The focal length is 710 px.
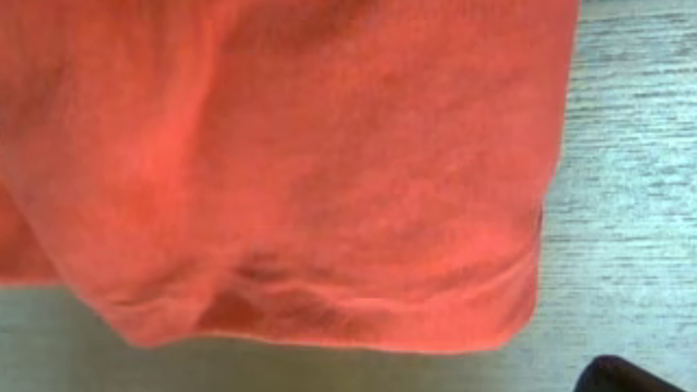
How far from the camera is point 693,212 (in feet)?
0.685

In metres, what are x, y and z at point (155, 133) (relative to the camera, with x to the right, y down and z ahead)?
(-0.044, -0.014, 0.157)

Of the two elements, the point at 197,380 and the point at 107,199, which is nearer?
the point at 107,199

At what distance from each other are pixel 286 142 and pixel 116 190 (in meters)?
0.044

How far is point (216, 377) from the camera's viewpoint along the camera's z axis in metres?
0.262

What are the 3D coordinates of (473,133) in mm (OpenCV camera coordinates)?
(27, -14, 162)

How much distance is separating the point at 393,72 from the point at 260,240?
6.0 centimetres

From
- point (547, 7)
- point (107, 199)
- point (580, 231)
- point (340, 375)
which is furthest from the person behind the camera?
point (340, 375)

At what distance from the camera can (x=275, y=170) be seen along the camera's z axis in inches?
6.52

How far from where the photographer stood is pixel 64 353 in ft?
0.844

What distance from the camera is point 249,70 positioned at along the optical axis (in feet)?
0.486

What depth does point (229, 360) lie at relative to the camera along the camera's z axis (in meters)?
0.255

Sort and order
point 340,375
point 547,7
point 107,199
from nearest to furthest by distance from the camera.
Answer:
1. point 547,7
2. point 107,199
3. point 340,375

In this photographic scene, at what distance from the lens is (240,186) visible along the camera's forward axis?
0.556 ft

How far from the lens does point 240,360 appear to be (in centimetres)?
25.5

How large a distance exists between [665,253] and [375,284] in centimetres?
8.7

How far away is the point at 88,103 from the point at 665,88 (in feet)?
0.456

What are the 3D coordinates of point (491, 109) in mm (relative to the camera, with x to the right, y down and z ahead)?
(30, -19, 158)

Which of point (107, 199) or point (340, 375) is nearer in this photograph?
point (107, 199)

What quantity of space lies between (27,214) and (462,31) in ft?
0.387

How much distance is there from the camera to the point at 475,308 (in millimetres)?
203

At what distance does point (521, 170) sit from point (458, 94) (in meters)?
0.028

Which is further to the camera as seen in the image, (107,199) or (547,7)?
(107,199)
